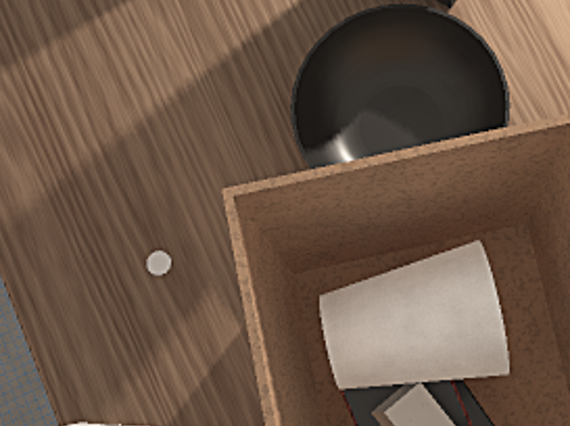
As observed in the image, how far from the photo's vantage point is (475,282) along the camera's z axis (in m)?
0.503

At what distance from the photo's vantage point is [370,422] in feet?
1.919

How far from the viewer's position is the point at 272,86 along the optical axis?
0.739m

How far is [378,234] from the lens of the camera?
622 mm

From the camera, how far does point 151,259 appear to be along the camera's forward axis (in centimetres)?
71.4

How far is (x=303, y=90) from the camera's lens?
0.694 meters
